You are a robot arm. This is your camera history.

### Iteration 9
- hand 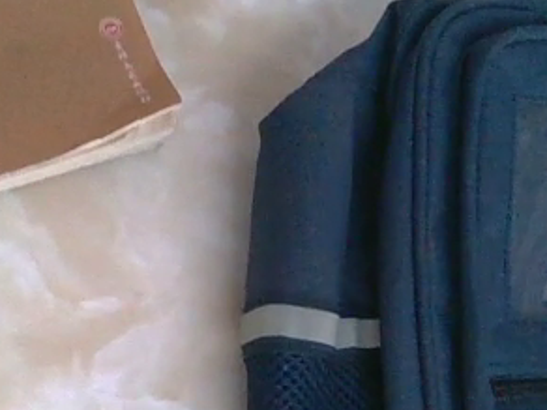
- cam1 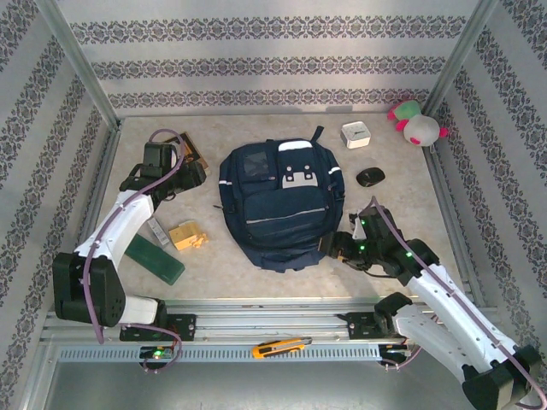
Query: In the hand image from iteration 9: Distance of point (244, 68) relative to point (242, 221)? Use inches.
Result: 2.5 inches
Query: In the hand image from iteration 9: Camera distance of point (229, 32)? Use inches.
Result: 12.0 inches

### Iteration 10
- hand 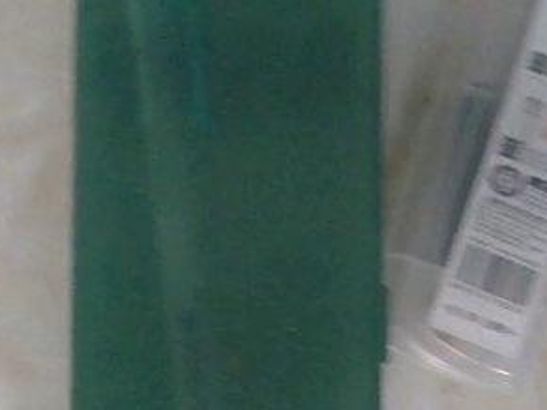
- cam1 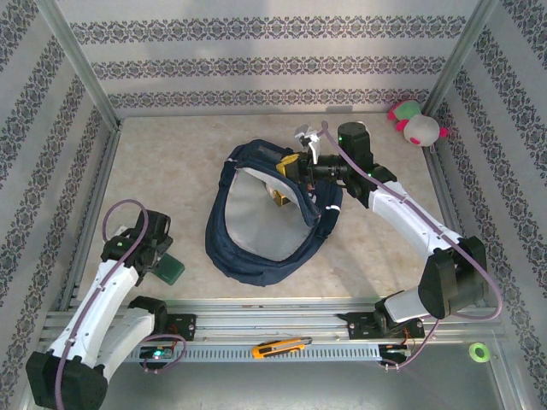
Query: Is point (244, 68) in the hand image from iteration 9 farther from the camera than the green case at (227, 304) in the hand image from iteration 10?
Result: yes

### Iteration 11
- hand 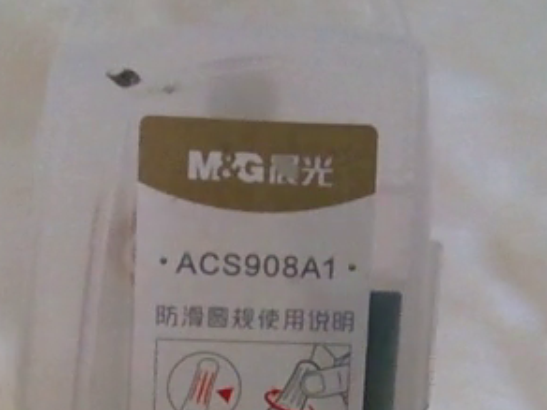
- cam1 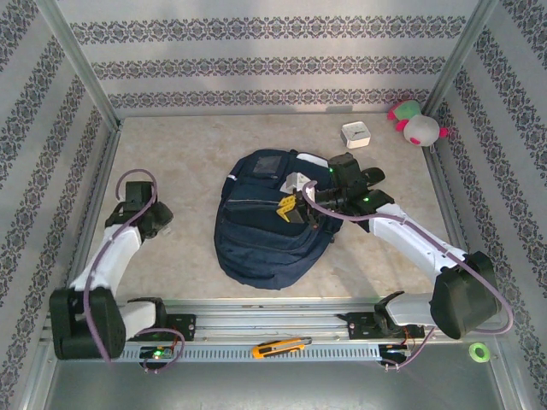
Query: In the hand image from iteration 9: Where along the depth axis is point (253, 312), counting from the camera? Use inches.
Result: 9.7 inches
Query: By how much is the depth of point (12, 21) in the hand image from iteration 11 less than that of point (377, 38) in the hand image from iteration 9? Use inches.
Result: 5.0 inches
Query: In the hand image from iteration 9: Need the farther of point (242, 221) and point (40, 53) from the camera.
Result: point (242, 221)
